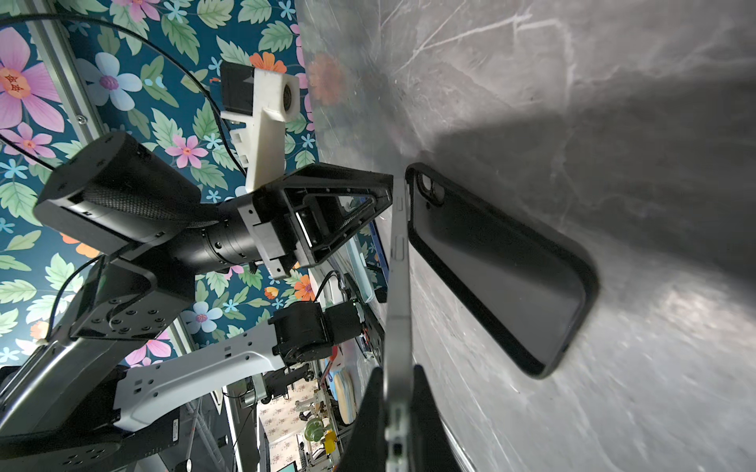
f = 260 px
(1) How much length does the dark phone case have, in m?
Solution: 0.142 meters.
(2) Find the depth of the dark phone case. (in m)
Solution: 0.148 meters.
